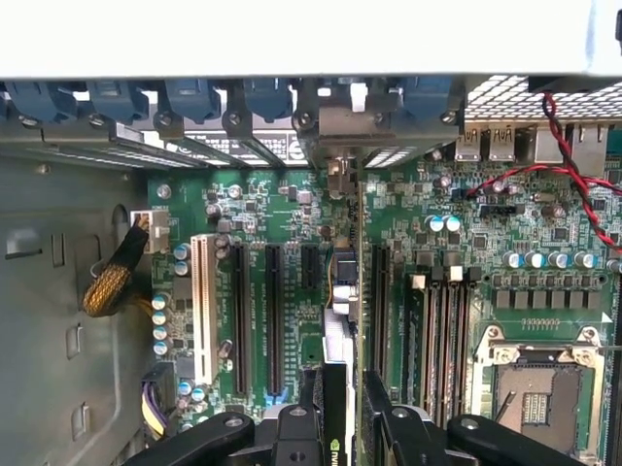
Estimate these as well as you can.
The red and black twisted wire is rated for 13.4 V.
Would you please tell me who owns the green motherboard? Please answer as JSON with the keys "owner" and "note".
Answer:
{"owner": null, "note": "The photo does not show who owns it, so I can't tell."}
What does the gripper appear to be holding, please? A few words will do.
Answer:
A thin upright card, seen edge-on
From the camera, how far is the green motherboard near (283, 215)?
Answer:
around 0.222 metres
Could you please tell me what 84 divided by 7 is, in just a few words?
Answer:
It is twelve
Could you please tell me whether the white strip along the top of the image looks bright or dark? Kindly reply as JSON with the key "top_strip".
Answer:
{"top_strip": "bright"}
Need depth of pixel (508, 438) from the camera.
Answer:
around 0.086 metres
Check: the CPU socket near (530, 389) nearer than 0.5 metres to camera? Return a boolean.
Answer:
true
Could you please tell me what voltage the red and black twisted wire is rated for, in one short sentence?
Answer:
The red and black twisted wire is rated for 13.4 V.
